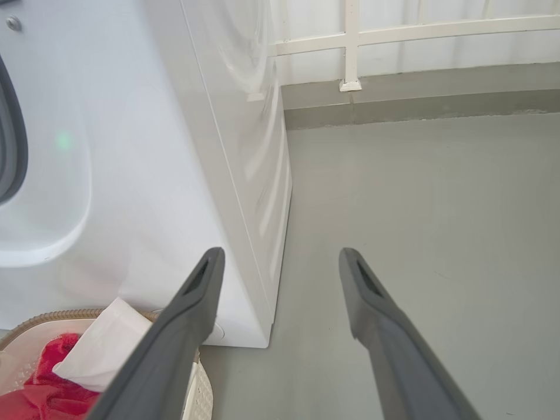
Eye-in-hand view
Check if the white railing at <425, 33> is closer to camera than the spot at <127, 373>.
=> No.
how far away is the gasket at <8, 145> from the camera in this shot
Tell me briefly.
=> Depth: 9.9 in.
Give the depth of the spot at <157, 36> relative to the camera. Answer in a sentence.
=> It's 6.8 in away.
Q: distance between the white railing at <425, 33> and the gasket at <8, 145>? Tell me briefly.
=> Around 44.9 in, point to point.
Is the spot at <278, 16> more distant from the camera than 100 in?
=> No.
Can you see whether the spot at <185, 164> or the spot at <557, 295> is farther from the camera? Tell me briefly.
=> the spot at <557, 295>
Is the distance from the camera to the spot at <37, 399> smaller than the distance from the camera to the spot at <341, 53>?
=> Yes.
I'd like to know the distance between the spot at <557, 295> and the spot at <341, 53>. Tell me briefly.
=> 38.8 in or so.
